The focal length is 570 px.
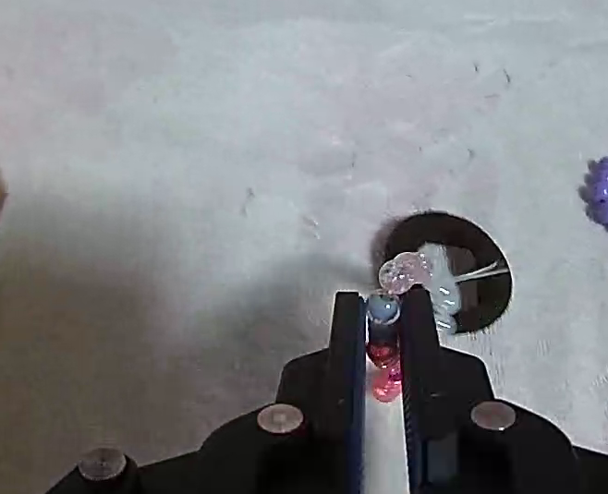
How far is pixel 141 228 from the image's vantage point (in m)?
0.204

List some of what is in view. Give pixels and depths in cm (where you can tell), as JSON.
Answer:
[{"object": "cloth-covered table", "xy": [189, 46], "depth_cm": 26.6}, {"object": "black ring", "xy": [490, 282]}]

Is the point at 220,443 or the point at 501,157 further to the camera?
the point at 501,157

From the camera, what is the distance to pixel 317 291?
7.54 inches

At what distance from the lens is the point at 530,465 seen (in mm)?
64

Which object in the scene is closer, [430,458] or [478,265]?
[430,458]

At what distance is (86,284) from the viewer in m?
0.188

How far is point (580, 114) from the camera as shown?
0.247m

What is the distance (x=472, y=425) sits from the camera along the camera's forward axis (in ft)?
0.240

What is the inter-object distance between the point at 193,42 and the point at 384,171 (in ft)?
0.403

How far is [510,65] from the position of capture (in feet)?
0.874

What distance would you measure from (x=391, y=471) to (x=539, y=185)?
5.22 inches

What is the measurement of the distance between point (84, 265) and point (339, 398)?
13.8 centimetres

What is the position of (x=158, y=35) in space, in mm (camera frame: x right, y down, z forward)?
(-77, -106, 272)

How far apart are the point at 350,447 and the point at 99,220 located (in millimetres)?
158

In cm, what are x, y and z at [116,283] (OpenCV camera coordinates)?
(-6.5, 1.4, 18.9)

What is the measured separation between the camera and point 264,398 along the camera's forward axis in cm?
16.9

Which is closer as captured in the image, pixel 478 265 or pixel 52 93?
pixel 478 265
